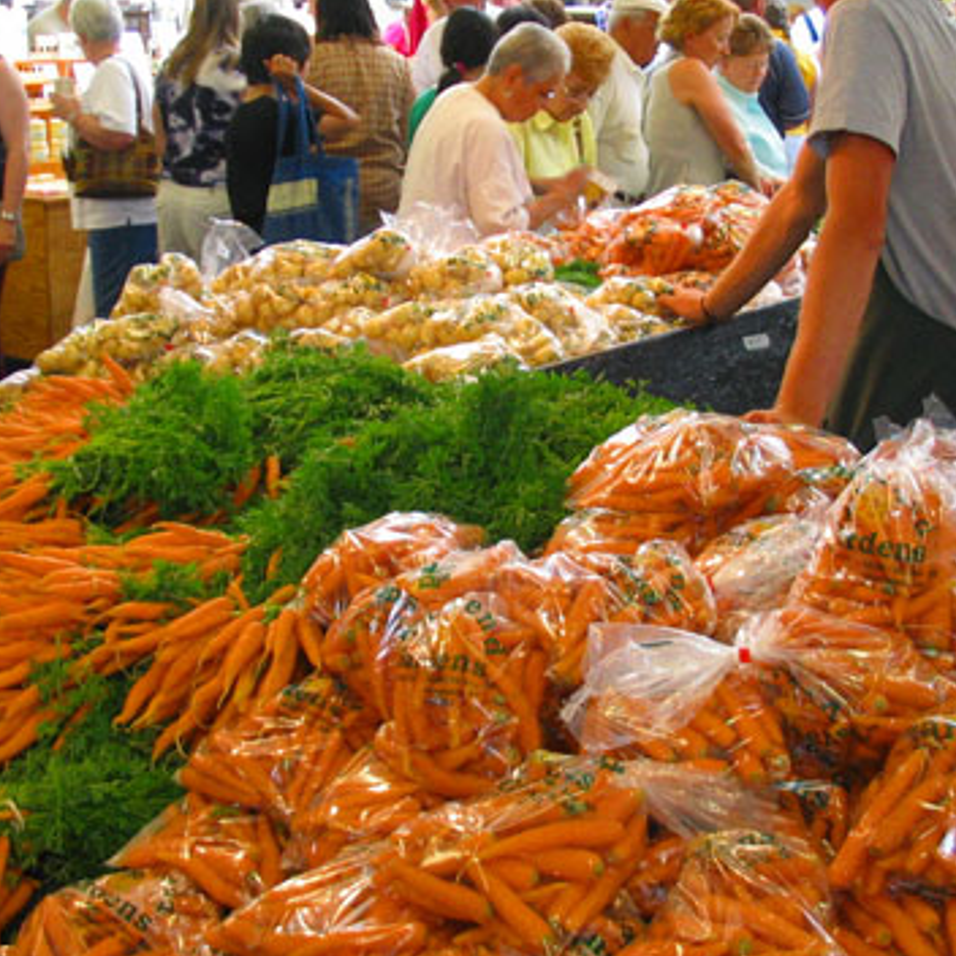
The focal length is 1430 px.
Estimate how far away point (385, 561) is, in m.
1.877
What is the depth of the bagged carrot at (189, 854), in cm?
162.8
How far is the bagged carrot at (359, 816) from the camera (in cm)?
155.3
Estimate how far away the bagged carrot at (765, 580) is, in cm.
183.7
